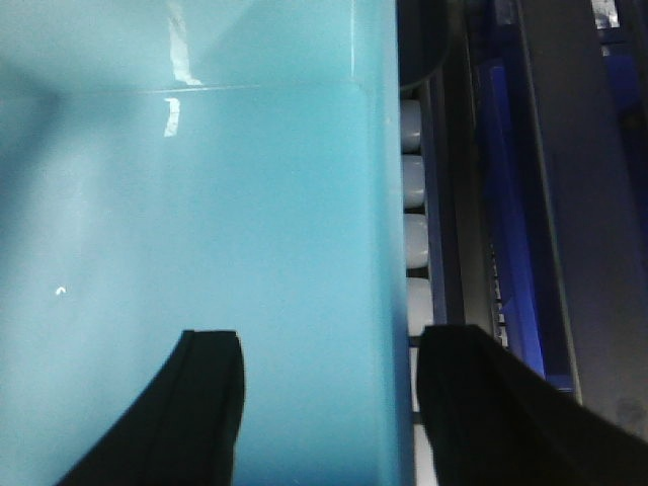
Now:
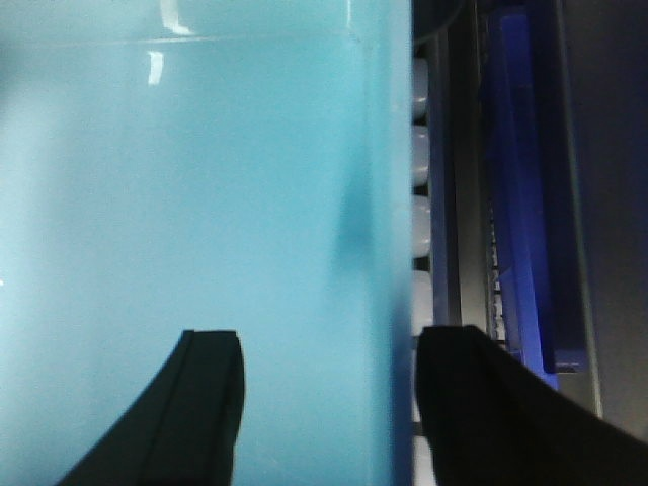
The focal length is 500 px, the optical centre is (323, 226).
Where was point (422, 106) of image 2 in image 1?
[417, 140]
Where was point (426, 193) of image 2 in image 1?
[423, 212]
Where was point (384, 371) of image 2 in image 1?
[386, 366]
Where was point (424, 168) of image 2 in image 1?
[420, 191]
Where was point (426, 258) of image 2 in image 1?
[426, 267]
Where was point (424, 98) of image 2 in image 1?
[418, 133]
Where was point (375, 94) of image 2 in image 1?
[373, 127]
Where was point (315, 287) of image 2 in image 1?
[324, 290]
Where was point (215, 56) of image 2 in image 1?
[238, 97]
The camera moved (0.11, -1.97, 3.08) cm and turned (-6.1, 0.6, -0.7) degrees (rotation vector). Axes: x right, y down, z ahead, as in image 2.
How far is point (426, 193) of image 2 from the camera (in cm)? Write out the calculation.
In image 1: (423, 212)
Lens distortion: small
Without the rotation = (423, 212) rotated by (6.1, -0.6, 0.7) degrees = (419, 160)
Shift in y = 160 - 193 = -33 px
Pixels from centre = 160 - 226 = -66 px
Depth = (focal length × move down - pixels from centre × move ahead) / shift = (500 × (-1.97) - (-66) × 3.08) / (-33) = (-985 - (-203.28)) / (-33) = -781.72 / (-33) = 23.7 cm
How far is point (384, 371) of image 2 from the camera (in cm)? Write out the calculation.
In image 1: (386, 366)
Lens distortion: small
Without the rotation = (386, 366) rotated by (6.1, -0.6, 0.7) degrees = (378, 311)
Shift in y = 311 - 371 = -60 px
Pixels from centre = 311 - 226 = 85 px
Depth = (focal length × move down - pixels from centre × move ahead) / shift = (500 × (-1.97) - 85 × 3.08) / (-60) = (-985 - 261.8) / (-60) = -1246.8 / (-60) = 20.8 cm
